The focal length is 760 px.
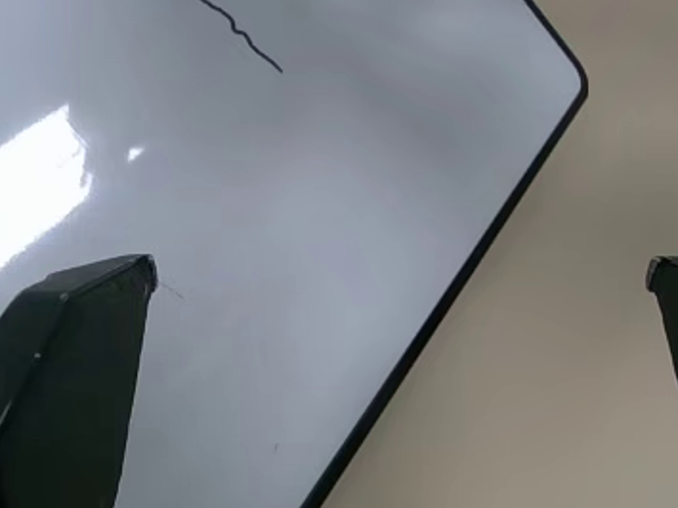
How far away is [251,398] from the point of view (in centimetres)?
20.1

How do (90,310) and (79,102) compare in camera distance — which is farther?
(79,102)

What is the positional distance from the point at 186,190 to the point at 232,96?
35mm

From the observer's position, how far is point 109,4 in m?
0.21

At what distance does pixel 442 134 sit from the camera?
0.27 m

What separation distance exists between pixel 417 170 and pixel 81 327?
19.0 cm

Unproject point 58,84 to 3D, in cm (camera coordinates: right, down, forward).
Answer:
(-7.2, -4.4, 19.2)

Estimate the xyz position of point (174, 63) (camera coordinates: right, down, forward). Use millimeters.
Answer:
(-47, -54, 213)

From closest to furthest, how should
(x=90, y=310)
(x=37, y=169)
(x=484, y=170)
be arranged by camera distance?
(x=90, y=310), (x=37, y=169), (x=484, y=170)

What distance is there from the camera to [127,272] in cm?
9.5

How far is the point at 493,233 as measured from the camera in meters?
0.27

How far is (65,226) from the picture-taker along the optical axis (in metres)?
0.18

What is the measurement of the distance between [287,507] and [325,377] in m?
0.04

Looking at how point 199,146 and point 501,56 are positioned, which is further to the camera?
point 501,56

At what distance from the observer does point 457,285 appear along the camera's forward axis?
9.92 inches

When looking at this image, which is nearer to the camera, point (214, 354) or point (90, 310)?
point (90, 310)

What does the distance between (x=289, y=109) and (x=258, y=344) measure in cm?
7.4

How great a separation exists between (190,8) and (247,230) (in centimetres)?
6.9

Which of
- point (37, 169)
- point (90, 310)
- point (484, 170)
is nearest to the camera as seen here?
point (90, 310)

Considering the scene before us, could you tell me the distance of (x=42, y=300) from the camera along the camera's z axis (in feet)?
0.25

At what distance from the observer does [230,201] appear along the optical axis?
212 mm

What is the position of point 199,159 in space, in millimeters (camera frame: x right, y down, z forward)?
(-39, -26, 210)

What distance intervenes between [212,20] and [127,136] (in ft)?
0.16
